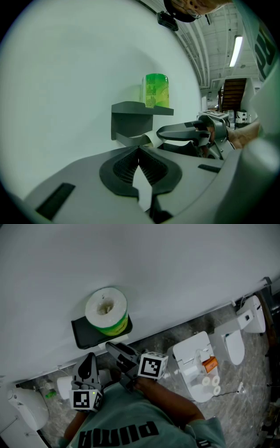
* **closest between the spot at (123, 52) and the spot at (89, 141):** spot at (89, 141)
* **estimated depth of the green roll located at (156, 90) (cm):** 17
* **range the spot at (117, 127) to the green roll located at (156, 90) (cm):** 15
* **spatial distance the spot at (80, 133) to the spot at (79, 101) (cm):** 8
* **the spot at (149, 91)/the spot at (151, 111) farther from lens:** spot at (149, 91)
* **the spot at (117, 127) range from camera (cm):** 19
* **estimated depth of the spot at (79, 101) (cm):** 13
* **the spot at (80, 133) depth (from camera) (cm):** 13
